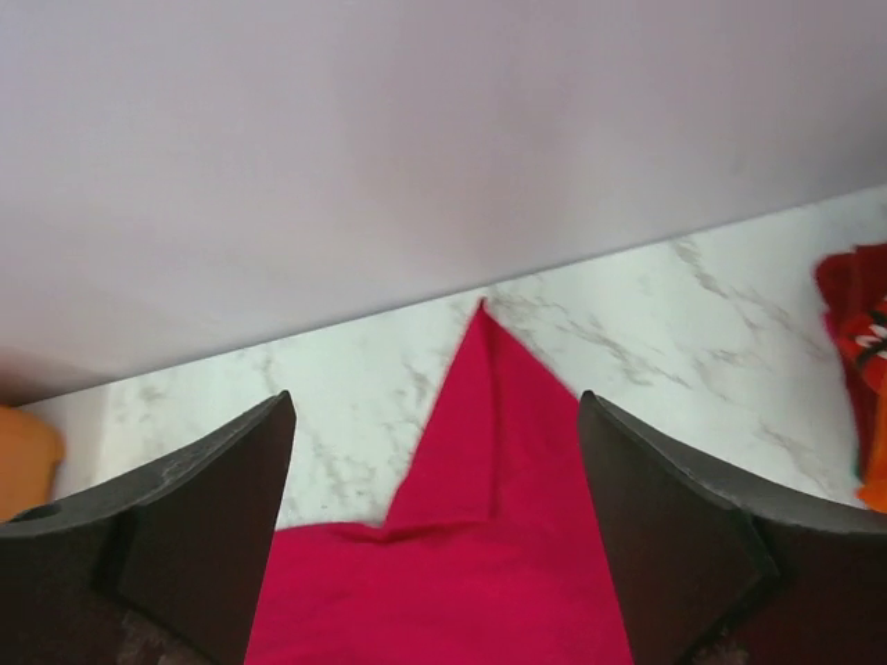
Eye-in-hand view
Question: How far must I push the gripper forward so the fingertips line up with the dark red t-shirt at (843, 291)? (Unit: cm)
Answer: 17.8

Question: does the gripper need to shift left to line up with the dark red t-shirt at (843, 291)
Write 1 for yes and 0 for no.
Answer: 0

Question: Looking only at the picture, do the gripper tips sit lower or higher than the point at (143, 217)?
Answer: lower

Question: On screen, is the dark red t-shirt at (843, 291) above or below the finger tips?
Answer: above

